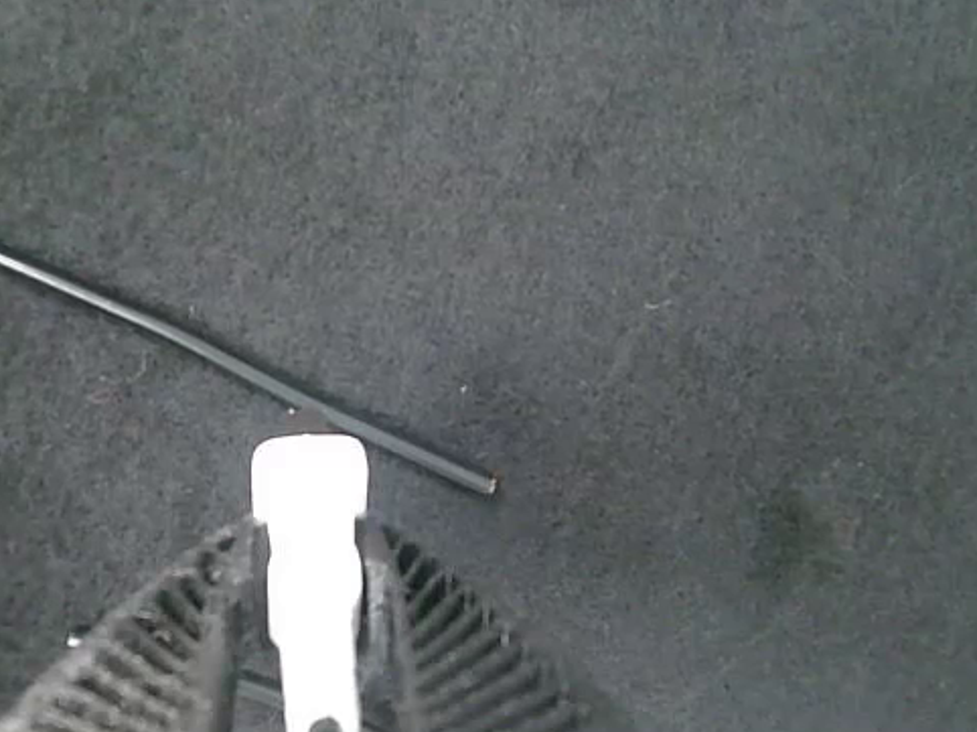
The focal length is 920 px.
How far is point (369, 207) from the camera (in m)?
0.17
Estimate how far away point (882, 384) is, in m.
0.18
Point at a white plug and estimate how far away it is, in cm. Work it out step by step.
Position in the image: (309, 477)
Opposite edges: (310, 434), (310, 730)
Apparent span = 730 - 434 = 296 px
True span ≈ 4.2 cm
Depth = focal length * true span / apparent span = 920 * 4.2 / 296 = 13.1 cm
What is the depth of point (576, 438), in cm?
17.4
